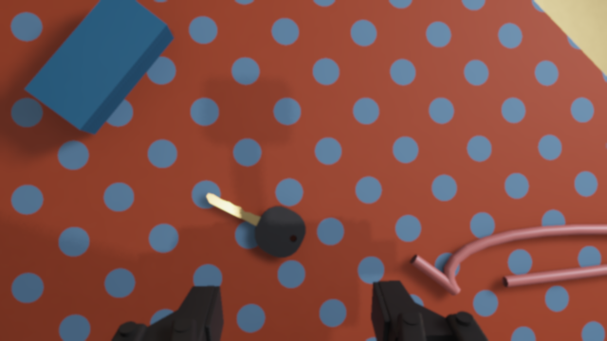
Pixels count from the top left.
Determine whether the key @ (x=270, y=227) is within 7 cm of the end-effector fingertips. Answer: No
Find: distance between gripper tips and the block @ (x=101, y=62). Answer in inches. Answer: The gap is 6.2 in.
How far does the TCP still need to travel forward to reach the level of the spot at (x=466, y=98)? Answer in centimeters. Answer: 13.7 cm in the pointing direction.
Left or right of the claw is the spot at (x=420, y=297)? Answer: I'm going with right.
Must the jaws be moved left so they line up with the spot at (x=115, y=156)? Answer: Yes
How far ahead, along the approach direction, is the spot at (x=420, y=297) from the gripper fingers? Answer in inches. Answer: About 3.4 in, forward only.
